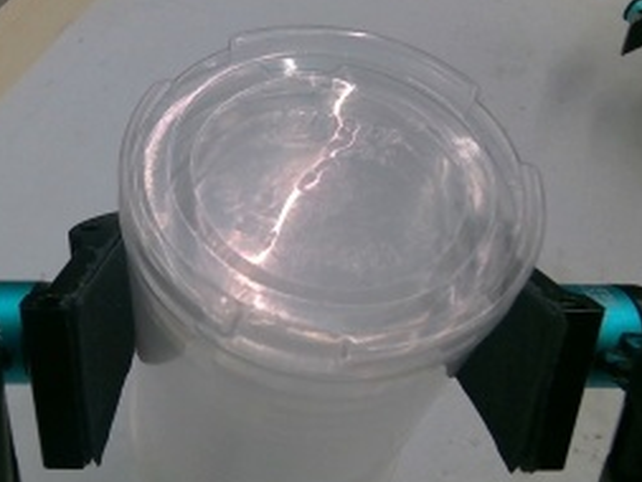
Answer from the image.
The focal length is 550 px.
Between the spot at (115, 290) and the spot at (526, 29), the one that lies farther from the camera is the spot at (526, 29).
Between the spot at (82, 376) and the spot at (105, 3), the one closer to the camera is the spot at (82, 376).
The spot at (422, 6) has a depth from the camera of 45 cm.
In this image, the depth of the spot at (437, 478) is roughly 24 cm.
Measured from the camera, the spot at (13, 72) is 35 cm away.
